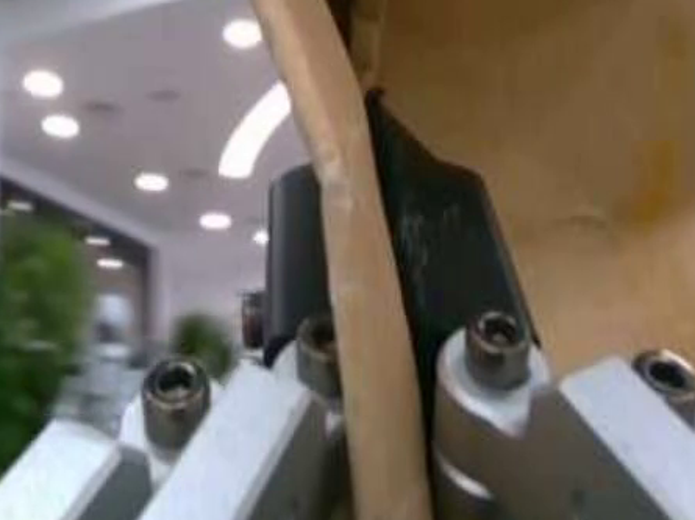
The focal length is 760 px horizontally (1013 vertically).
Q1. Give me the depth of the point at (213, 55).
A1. about 518.4 cm

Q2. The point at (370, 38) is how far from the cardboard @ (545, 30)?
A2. about 4.7 cm

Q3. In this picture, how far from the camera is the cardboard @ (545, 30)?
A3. about 18.9 cm

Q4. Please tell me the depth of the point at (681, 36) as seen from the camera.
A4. about 19.3 cm

